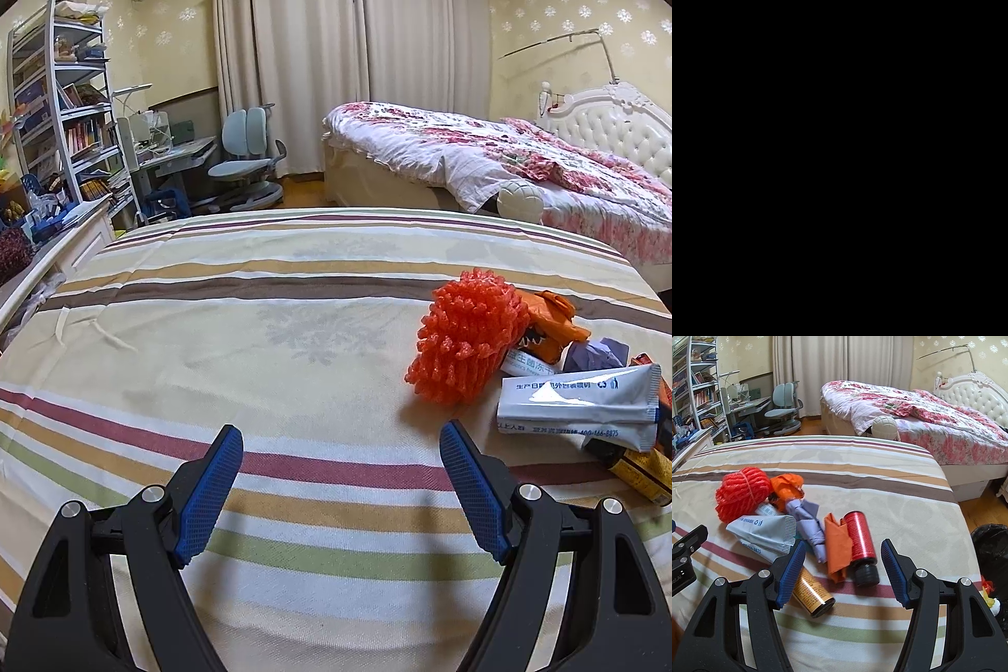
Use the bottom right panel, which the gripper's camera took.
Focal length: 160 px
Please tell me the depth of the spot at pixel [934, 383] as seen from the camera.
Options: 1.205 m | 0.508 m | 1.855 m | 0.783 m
1.855 m
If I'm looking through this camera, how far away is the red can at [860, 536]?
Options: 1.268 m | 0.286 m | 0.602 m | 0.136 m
0.136 m
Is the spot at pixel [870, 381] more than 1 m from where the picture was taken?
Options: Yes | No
Yes
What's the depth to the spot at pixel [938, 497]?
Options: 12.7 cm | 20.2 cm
20.2 cm
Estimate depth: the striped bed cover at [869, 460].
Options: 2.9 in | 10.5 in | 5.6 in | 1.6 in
10.5 in
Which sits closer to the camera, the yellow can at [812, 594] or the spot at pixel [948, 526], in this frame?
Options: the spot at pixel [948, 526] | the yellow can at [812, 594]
the yellow can at [812, 594]
